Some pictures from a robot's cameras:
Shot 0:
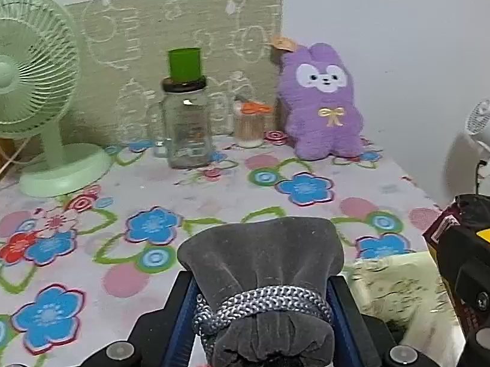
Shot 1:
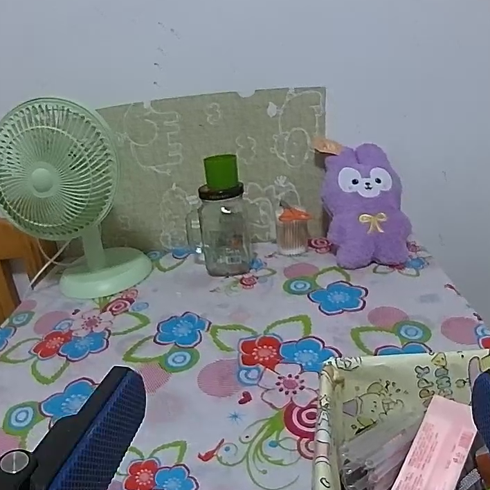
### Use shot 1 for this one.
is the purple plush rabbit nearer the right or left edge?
right

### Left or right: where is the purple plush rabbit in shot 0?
right

